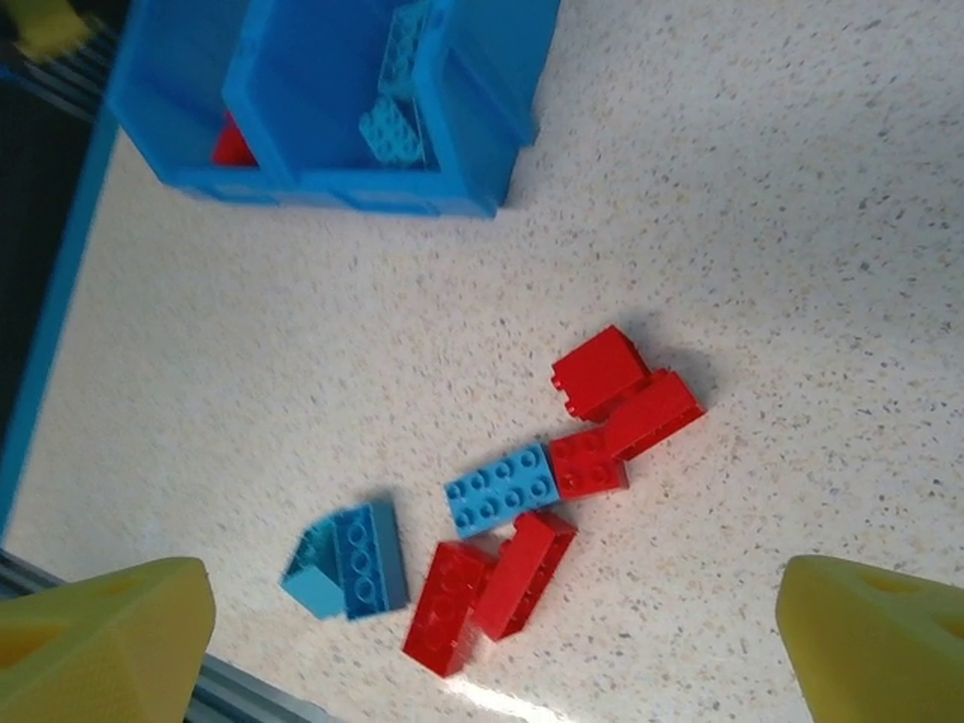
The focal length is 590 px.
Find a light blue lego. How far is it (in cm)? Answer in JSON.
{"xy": [312, 580], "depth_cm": 34.8}
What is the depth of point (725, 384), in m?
0.292
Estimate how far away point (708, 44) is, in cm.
33.5
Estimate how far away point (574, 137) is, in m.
0.365
